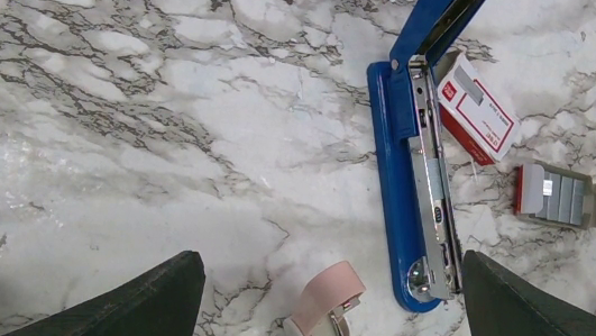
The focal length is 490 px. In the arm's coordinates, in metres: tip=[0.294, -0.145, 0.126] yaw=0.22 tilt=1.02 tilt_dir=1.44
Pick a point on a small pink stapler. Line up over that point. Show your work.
Small pink stapler: at (309, 323)
Where the gripper would land: (229, 248)
Gap right in the image ≈ 0.027 m
Gap up in the image ≈ -0.034 m
Image right, in the arm's axes = (cos(yaw), sin(yaw)) = (cos(0.22), sin(0.22)) = (0.976, 0.218)
Image up, in the arm's axes = (-sin(yaw), cos(yaw)) = (-0.218, 0.976)
Move = gap right * image right + gap up * image up = 0.027 * (0.976, 0.218) + (-0.034) * (-0.218, 0.976) = (0.034, -0.027) m
Goal = tip + move = (0.294, -0.145) + (0.034, -0.027) = (0.328, -0.172) m
Distance to move = sqrt(0.034^2 + (-0.027)^2) = 0.043 m
Already lined up (within 0.02 m)? 0.043 >= 0.02, so no
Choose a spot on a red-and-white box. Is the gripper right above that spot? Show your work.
Red-and-white box: at (480, 121)
Where the gripper would land: (229, 248)
Gap right in the image ≈ 0.155 m
Gap up in the image ≈ 0.077 m
Image right, in the arm's axes = (cos(yaw), sin(yaw)) = (cos(0.22), sin(0.22)) = (0.976, 0.218)
Image up, in the arm's axes = (-sin(yaw), cos(yaw)) = (-0.218, 0.976)
Move = gap right * image right + gap up * image up = 0.155 * (0.976, 0.218) + 0.077 * (-0.218, 0.976) = (0.134, 0.109) m
Goal = tip + move = (0.294, -0.145) + (0.134, 0.109) = (0.428, -0.036) m
Distance to move = sqrt(0.134^2 + 0.109^2) = 0.173 m
Lined up (within 0.02 m)? 0.173 >= 0.02, so no
